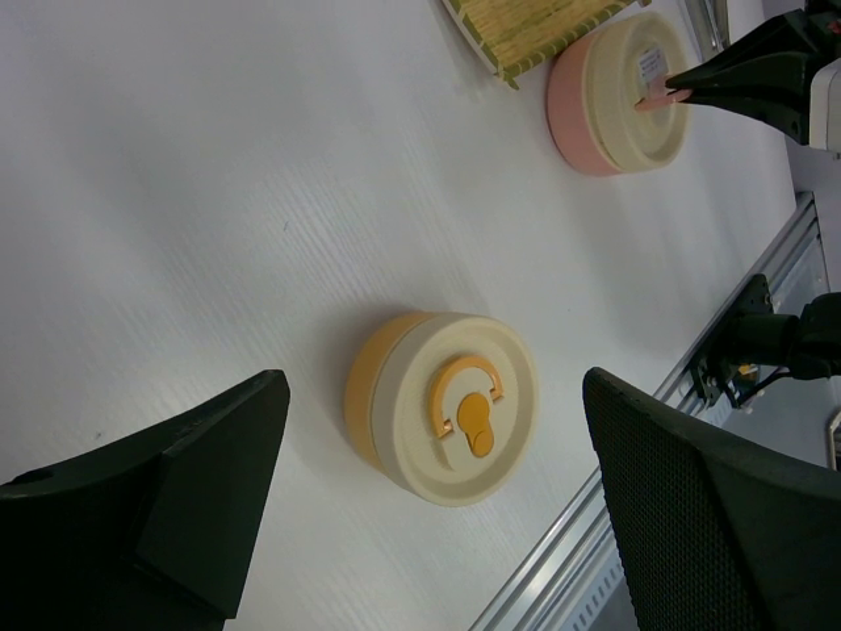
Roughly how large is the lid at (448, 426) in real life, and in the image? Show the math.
Physical size ≈ 10.9 cm
Endpoints: (425, 497), (485, 318)
Apparent size = √((485 − 425)² + (497 − 318)²) = 189 px
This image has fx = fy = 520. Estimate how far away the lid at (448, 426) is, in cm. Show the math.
Distance = focal length × physical size ÷ apparent size = 520 × 10.9 ÷ 189 = 30.0 cm
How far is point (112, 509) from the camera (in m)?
0.071
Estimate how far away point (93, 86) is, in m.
0.238
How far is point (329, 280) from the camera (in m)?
0.315
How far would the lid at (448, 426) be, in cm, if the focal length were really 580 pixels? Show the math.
Distance = focal length × physical size ÷ apparent size = 580 × 10.9 ÷ 189 = 33.4 cm
